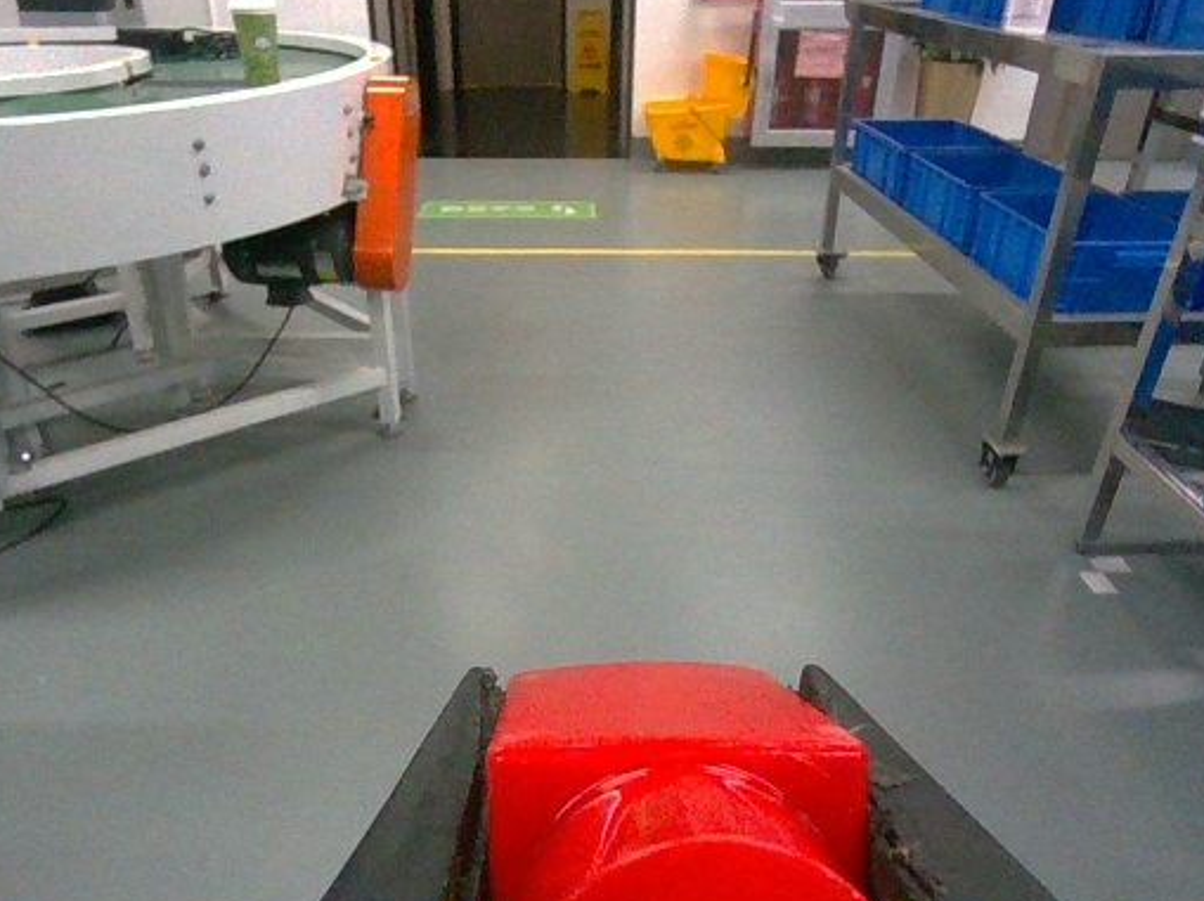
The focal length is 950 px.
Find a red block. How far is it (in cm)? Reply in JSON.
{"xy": [680, 805], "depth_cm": 7.2}
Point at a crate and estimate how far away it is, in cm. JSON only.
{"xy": [1122, 249], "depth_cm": 192.7}
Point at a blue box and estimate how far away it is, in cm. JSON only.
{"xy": [949, 183], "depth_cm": 243.5}
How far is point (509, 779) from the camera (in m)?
0.079
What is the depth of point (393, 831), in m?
0.071
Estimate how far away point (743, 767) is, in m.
0.078
